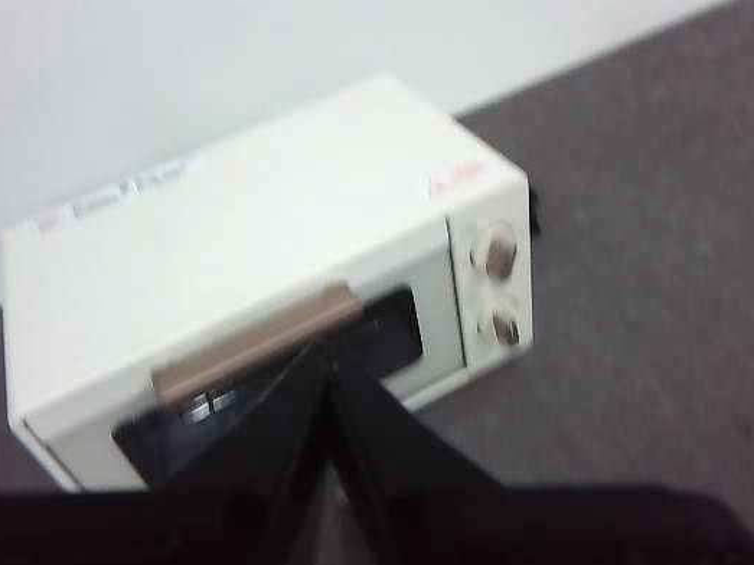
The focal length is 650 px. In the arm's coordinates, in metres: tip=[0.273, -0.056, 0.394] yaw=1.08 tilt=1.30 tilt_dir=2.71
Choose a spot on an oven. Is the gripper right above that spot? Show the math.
Oven: pixel (271, 274)
Where the gripper would land: below the picture
Offset right in the picture ≈ -0.075 m
Offset up in the picture ≈ 0.243 m
Picture right, in the arm's axes = (cos(yaw), sin(yaw)) = (cos(1.08), sin(1.08)) = (0.471, 0.882)
Picture up, in the arm's axes = (-sin(yaw), cos(yaw)) = (-0.882, 0.471)
Move = offset right · picture right + offset up · picture up = -0.075 · (0.471, 0.882) + 0.243 · (-0.882, 0.471) = (-0.250, 0.048) m
Target = tip + move = (0.273, -0.056) + (-0.250, 0.048) = (0.023, -0.008) m
Distance to move = √((-0.250)² + 0.048²) = 0.255 m
Lined up (within 0.02 m)? 0.255 ≥ 0.02, so no
